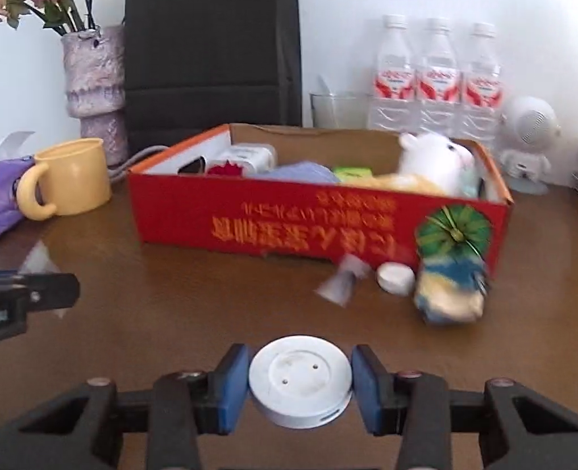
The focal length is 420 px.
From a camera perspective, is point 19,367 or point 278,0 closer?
point 19,367

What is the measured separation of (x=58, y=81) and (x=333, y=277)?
0.765m

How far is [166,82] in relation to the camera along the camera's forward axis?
576 mm

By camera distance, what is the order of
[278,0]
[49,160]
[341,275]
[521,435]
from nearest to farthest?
[521,435] < [341,275] < [49,160] < [278,0]

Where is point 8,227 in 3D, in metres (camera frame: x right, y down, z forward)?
(-0.342, -0.014, 0.435)

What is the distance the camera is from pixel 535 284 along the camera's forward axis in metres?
0.311

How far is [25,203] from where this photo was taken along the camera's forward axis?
420 millimetres

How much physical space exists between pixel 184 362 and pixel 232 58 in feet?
1.406

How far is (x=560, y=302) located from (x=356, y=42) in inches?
18.49

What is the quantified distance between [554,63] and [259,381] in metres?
0.630

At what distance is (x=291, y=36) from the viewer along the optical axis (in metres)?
0.554

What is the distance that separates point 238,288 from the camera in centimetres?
32.0

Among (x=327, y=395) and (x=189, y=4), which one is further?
(x=189, y=4)

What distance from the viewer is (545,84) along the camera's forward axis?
0.520 metres

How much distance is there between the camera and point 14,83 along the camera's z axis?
0.790m

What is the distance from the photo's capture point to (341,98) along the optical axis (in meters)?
0.598

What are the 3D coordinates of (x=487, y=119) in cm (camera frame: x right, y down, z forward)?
(27.2, -16.2, 52.4)
